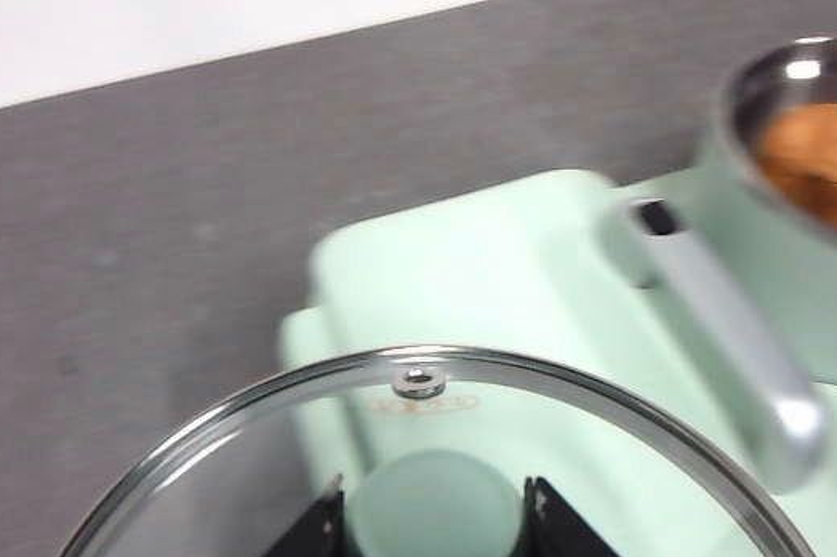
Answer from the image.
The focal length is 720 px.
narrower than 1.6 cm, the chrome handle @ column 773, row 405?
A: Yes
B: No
B: No

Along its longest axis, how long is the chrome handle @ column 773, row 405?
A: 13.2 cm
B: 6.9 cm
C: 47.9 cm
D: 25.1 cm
A: 13.2 cm

